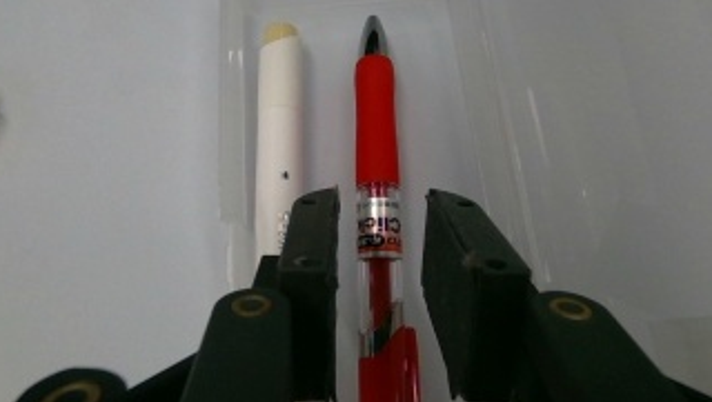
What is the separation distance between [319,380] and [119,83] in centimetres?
11.9

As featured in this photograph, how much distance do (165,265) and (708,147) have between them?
0.509 ft

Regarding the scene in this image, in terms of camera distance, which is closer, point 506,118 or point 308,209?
point 308,209

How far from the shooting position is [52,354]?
12.4 cm

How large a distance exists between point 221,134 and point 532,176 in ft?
0.297

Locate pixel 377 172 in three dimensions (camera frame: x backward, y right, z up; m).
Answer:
(-0.125, 0.005, 0.008)

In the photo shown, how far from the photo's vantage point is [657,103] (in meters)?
0.144

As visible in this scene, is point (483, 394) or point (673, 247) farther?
point (673, 247)

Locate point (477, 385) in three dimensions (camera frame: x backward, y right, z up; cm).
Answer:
(-7.6, 1.9, -2.8)

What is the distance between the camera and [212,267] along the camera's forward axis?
0.131 metres

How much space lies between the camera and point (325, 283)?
0.072 meters

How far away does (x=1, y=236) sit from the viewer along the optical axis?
0.134 metres

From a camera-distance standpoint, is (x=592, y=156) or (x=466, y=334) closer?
(x=466, y=334)

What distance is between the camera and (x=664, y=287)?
0.421 ft

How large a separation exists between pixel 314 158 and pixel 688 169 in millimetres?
104

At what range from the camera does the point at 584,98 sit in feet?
0.474

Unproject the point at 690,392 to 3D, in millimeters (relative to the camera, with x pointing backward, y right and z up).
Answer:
(-63, 42, -24)

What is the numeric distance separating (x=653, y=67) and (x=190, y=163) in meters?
0.141

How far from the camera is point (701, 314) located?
0.126 m

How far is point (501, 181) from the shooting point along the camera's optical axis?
137 mm

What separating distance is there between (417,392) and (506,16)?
0.115 m
